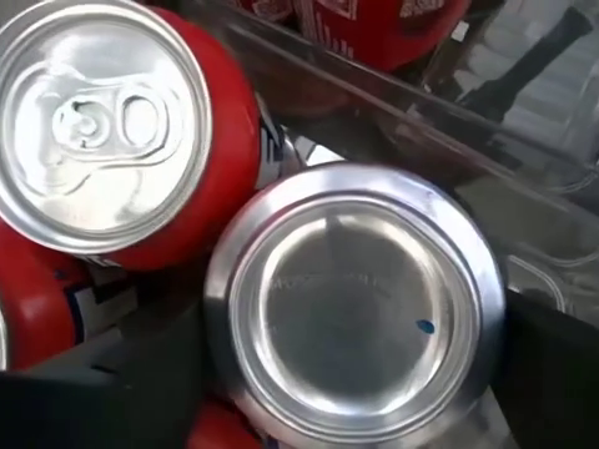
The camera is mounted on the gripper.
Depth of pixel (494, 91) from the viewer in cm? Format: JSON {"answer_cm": 19.1}
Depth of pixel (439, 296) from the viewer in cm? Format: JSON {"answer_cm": 8.4}
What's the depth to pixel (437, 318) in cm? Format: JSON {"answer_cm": 8.5}
